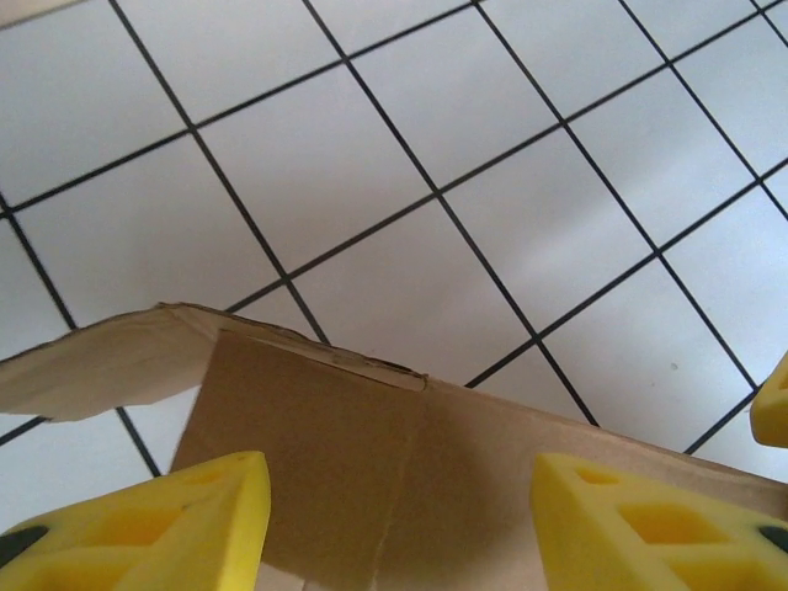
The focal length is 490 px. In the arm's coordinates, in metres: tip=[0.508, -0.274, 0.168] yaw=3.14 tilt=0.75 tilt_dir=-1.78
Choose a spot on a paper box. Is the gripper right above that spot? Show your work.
Paper box: pixel (405, 431)
Where the gripper would land: (392, 472)
Error right in the picture: about 0.002 m
Error up in the picture: about 0.008 m
Picture right, in the arm's axes = (cos(yaw), sin(yaw)) = (cos(3.14), sin(3.14)) = (-1.000, 0.002)
Picture up, in the arm's axes = (-sin(yaw), cos(yaw)) = (-0.002, -1.000)
Move = error right * picture right + error up * picture up = 0.002 * (-1.000, 0.002) + 0.008 * (-0.002, -1.000) = (-0.002, -0.008) m
New position = tip + move = (0.508, -0.274) + (-0.002, -0.008) = (0.506, -0.282) m
Distance to move = sqrt((-0.002)^2 + (-0.008)^2) = 0.008 m
Lined up (within 0.02 m)? 0.008 < 0.02, so yes
